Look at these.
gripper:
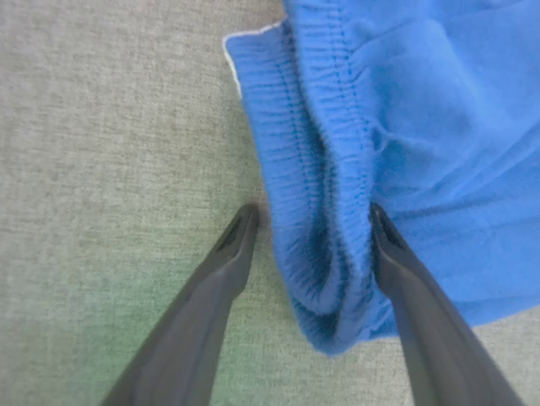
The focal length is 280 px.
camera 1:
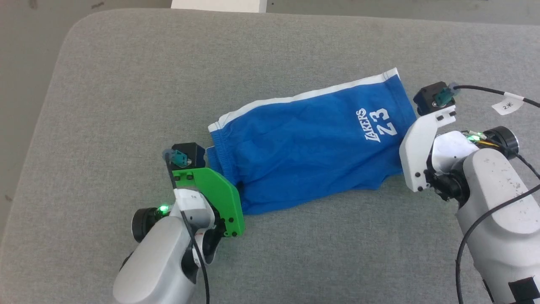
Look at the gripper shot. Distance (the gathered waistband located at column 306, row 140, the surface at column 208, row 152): 0.03 m.
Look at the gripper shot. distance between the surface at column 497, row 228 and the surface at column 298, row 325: 0.09 m.
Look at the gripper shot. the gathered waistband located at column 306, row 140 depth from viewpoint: 0.09 m.
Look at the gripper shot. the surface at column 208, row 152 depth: 0.09 m.
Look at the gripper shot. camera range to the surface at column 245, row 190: 0.09 m.
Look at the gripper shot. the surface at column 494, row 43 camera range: 0.09 m.
